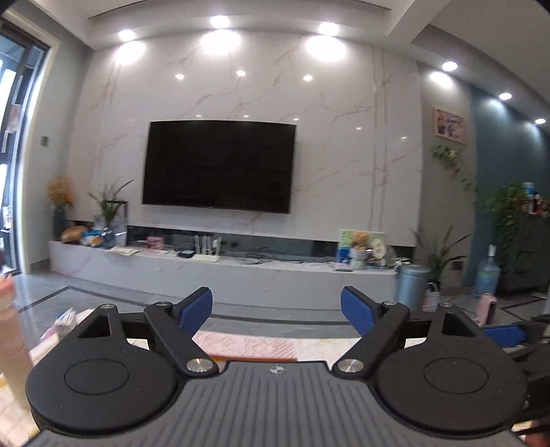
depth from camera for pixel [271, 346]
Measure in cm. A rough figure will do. The depth is 63cm.
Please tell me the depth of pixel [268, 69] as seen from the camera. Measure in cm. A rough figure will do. I'd say 190cm.
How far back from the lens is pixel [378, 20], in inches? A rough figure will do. Pixel [378, 20] sits about 60in away.
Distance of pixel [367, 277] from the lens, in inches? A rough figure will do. I'd say 73in.
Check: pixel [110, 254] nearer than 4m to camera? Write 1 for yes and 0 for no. 1
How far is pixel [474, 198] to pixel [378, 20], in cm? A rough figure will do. My estimate is 197cm.
